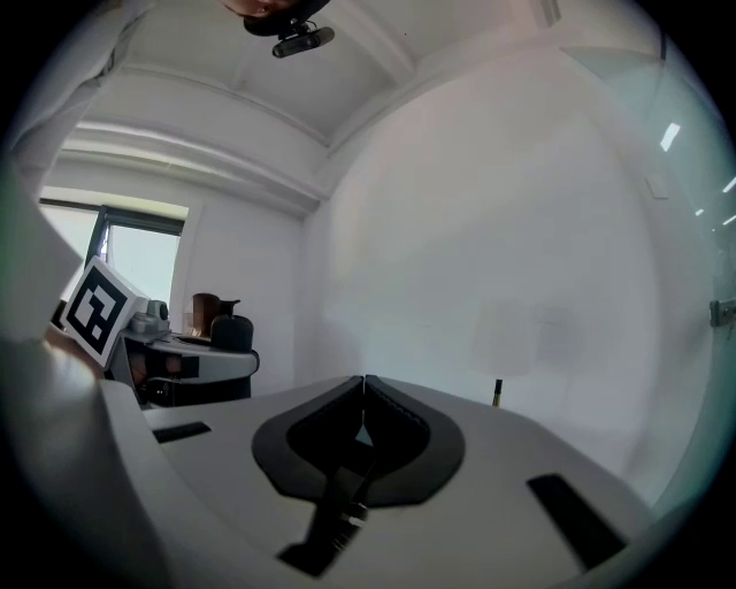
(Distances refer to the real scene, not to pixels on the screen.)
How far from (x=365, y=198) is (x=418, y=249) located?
1.785ft

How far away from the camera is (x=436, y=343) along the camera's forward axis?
659mm

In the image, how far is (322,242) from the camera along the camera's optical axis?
4.294 ft

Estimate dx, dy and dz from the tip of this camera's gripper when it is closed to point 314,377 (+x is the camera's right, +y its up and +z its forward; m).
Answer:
(-0.415, -0.608, 1.138)

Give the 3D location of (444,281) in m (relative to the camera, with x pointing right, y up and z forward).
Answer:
(0.303, 0.048, 0.658)

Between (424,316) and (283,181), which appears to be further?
(283,181)

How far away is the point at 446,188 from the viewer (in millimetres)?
663

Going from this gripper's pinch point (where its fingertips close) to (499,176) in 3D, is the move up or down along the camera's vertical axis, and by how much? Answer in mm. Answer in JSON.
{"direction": "up", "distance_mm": 511}

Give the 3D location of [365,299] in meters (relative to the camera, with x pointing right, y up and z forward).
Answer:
(-0.019, -0.035, 0.946)

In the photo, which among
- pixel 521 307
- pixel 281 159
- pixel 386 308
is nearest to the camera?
pixel 521 307

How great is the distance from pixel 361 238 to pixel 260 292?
98.1 cm

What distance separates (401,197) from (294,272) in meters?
1.17

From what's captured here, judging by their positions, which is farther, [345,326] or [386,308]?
[345,326]

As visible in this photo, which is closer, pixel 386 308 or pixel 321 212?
pixel 386 308

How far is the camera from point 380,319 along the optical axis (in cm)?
86.7

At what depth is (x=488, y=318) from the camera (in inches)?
16.63

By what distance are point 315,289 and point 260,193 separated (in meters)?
0.96

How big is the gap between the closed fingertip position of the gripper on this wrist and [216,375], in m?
0.14

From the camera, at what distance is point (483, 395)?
1.661 ft

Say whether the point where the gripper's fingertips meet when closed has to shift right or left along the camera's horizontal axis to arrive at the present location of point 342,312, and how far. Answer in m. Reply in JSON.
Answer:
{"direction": "left", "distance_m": 0.159}

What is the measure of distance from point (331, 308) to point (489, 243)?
96.0 centimetres

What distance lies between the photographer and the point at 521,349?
414 millimetres

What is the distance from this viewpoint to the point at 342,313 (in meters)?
1.07

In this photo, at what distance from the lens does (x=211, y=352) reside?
0.12 m

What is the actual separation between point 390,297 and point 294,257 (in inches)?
45.16

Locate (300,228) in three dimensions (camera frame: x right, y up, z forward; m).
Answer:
(-0.680, 0.653, 1.616)

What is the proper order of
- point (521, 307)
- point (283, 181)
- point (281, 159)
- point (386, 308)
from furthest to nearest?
point (281, 159)
point (283, 181)
point (386, 308)
point (521, 307)
